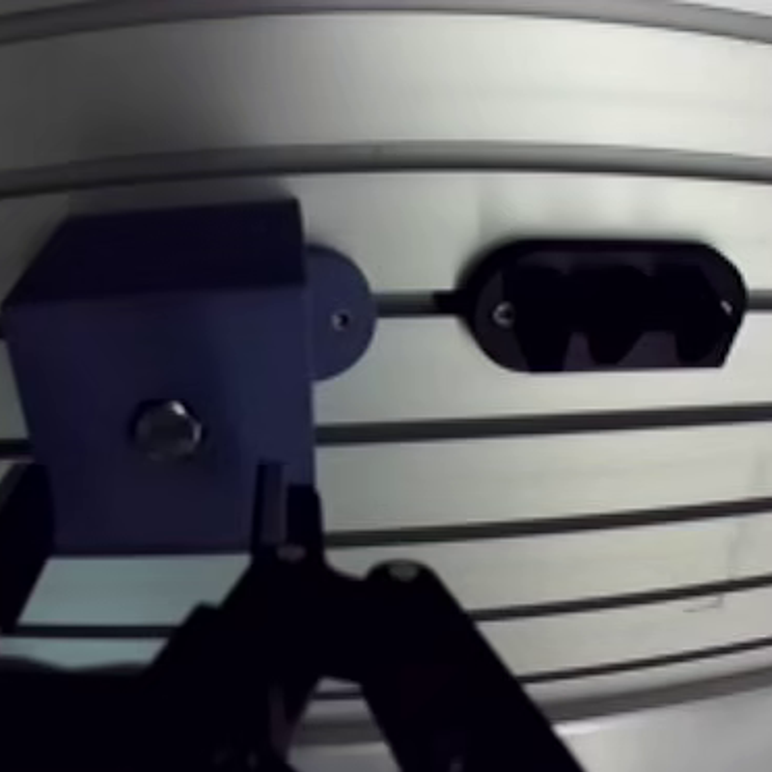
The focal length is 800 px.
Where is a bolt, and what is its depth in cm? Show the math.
Location: (167, 428)
Endpoints: (133, 430), (202, 430)
Size in pixels = 202 − 133 = 69 px
Actual size ≈ 1.7 cm
Depth = focal length × actual size ÷ size in pixels = 800 × 1.7 ÷ 69 = 19.7 cm
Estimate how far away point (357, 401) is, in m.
0.279
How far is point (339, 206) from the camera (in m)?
0.242
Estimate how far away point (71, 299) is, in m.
0.183
